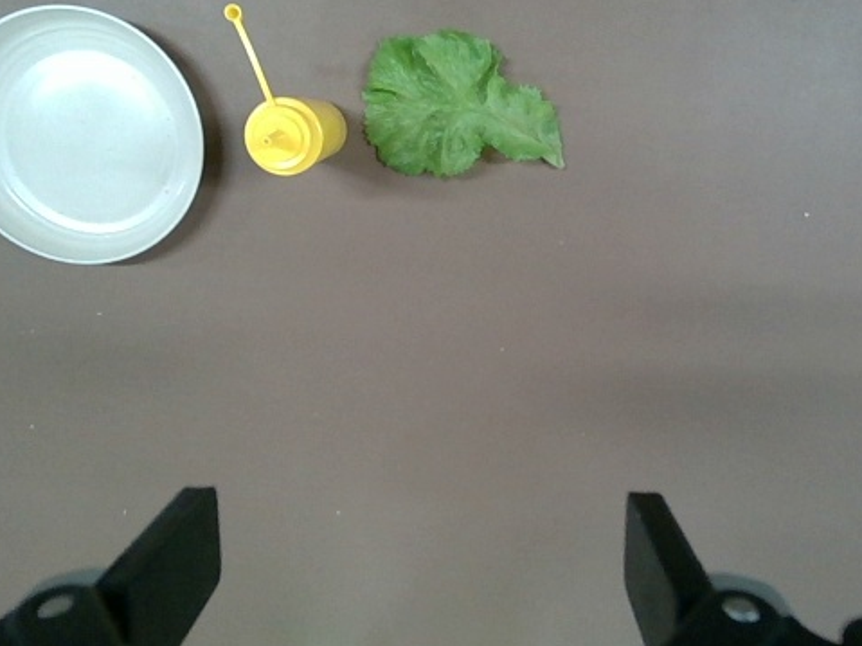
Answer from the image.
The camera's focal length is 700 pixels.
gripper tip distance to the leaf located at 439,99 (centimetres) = 43
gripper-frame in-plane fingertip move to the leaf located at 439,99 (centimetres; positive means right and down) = [-1, -14]
